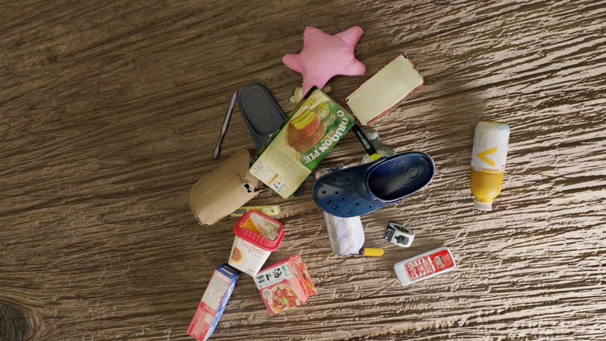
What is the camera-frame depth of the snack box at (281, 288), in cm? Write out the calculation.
Opposite edges: (261, 297), (309, 275)
Actual size parallel to the image plane ≈ 13.4 cm
Size in the image = √((309 − 261)² + (297 − 275)²) = 53 px
Focal length ≈ 430 px
Distance from the camera = focal length × actual size ÷ size in the image = 430 × 13.4 ÷ 53 = 108.7 cm
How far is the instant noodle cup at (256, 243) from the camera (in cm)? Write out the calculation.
Opposite edges: (266, 215), (239, 270)
Actual size parallel to the image plane ≈ 15.1 cm
Size in the image = √((266 − 239)² + (270 − 215)²) = 61 px
Distance from the camera = focal length × actual size ÷ size in the image = 430 × 15.1 ÷ 61 = 106.4 cm
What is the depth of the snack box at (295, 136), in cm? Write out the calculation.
Opposite edges: (336, 102), (266, 186)
Actual size parallel to the image plane ≈ 24.3 cm
Size in the image = √((336 − 266)² + (186 − 102)²) = 109 px
Distance from the camera = focal length × actual size ÷ size in the image = 430 × 24.3 ÷ 109 = 95.9 cm
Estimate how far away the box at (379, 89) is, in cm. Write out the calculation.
Opposite edges: (352, 115), (414, 66)
Actual size parallel to the image plane ≈ 17.5 cm
Size in the image = √((414 − 352)² + (115 − 66)²) = 79 px
Distance from the camera = focal length × actual size ÷ size in the image = 430 × 17.5 ÷ 79 = 95.3 cm
